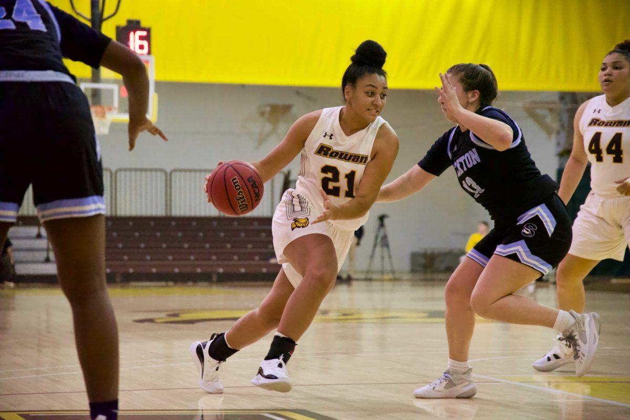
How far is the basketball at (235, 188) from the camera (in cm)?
818.9
